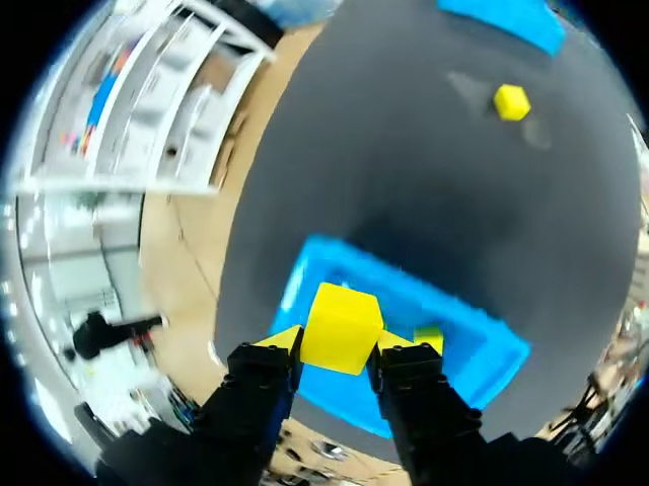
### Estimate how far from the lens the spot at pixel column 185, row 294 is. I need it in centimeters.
Estimated at 151.9 cm.

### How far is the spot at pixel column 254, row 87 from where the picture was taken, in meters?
Its depth is about 1.135 m.

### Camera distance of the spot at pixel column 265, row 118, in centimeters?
111.6 cm.

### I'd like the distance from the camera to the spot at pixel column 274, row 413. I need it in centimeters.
Estimated at 5.7 cm.

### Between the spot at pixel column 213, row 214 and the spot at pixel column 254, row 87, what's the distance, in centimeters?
The distance is about 97.0 cm.

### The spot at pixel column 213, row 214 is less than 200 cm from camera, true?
Yes

